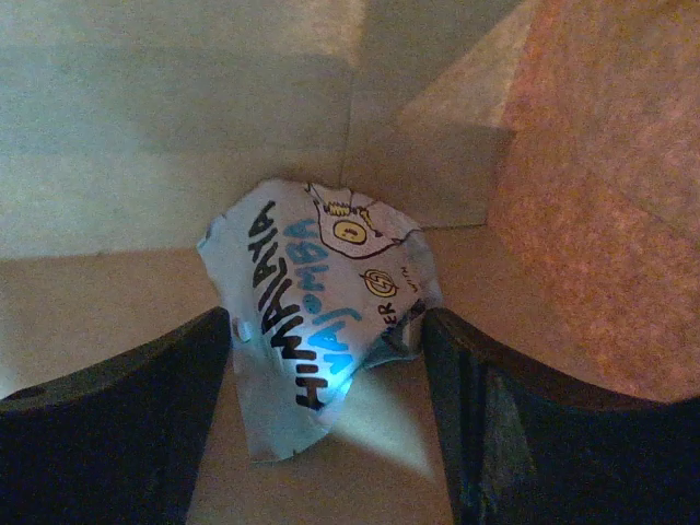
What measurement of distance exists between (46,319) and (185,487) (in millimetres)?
82

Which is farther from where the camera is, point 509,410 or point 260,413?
point 260,413

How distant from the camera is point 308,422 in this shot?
113 mm

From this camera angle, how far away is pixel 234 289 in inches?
5.66

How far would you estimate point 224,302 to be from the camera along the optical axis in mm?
149

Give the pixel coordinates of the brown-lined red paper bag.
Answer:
[328,284]

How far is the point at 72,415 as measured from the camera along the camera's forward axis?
0.06 metres

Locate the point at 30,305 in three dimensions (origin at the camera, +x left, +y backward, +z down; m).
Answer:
(0.110, -0.146, 0.013)

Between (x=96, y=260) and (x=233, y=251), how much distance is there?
2.11 inches

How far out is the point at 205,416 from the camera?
11.9cm

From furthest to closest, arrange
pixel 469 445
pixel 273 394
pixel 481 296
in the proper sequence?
1. pixel 481 296
2. pixel 273 394
3. pixel 469 445

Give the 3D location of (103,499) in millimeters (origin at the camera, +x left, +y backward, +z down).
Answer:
(41, -70, 38)

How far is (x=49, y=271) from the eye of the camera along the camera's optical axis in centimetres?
15.4

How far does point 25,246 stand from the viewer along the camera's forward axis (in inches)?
6.09

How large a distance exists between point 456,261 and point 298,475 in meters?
0.11

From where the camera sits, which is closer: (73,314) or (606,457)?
(606,457)

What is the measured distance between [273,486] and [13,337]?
9.8cm

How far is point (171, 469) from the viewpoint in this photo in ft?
0.31
